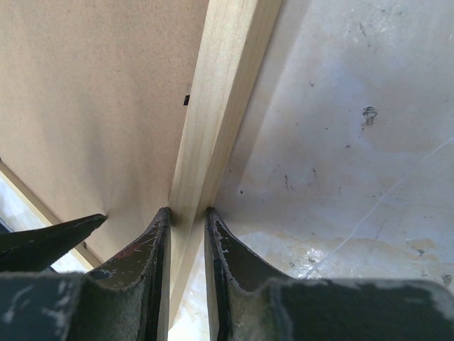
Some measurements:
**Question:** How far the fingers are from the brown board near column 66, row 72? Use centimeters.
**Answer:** 10.4 cm

